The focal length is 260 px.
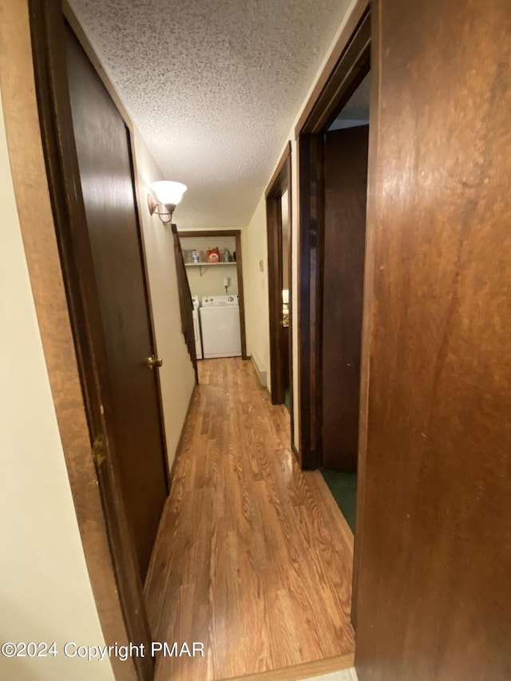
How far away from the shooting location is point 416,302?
0.52 metres

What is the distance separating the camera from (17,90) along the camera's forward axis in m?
0.51

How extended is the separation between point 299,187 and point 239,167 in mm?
808

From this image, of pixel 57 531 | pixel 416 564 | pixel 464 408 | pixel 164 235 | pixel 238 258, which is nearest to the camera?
pixel 464 408

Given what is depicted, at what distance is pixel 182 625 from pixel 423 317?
1.40m

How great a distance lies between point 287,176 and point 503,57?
168 cm

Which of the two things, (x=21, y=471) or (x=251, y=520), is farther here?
(x=251, y=520)

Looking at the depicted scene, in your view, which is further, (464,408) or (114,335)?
(114,335)

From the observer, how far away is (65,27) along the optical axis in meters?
0.76

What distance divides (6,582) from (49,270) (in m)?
0.83

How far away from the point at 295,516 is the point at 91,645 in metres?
1.00

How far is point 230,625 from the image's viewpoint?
1.00 m

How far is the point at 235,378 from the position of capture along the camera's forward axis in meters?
3.61

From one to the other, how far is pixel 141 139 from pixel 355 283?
1513 mm

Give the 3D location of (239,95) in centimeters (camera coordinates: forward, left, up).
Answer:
(121, 8, 114)

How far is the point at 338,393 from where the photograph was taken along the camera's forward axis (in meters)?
1.68

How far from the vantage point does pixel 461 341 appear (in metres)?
0.43

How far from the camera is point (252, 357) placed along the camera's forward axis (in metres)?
4.05

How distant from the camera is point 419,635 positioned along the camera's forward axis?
55cm

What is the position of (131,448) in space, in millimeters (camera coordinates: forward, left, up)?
(1072, 513, -446)

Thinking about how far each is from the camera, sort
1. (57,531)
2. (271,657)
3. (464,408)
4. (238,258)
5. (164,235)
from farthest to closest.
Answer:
(238,258) > (164,235) > (271,657) > (57,531) > (464,408)

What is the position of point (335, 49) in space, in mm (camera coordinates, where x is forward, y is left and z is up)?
(914, -283, 1027)

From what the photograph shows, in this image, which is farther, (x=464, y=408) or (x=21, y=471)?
(x=21, y=471)
